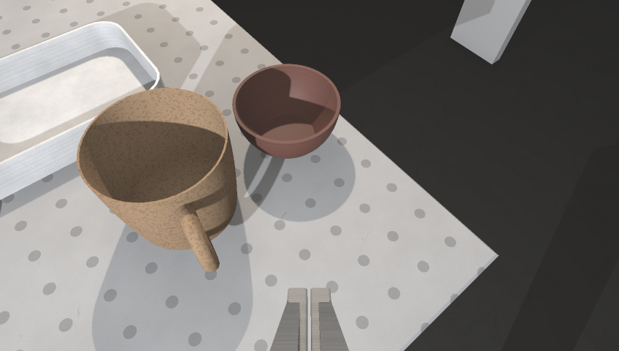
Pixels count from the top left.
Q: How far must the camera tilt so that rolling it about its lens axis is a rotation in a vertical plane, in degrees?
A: about 57 degrees
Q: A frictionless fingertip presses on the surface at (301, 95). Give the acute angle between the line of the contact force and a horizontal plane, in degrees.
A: about 27 degrees
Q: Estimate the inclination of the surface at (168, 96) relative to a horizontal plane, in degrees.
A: about 90 degrees
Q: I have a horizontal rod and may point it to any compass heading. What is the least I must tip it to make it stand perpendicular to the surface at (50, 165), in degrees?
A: about 0 degrees
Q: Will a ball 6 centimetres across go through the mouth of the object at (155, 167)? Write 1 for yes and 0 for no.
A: 1
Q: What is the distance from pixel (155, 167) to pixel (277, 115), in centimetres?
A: about 11 centimetres
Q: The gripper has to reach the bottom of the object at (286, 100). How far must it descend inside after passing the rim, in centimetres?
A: about 4 centimetres
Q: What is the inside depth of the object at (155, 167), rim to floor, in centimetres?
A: about 7 centimetres
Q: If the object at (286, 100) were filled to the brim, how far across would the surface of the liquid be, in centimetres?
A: about 8 centimetres
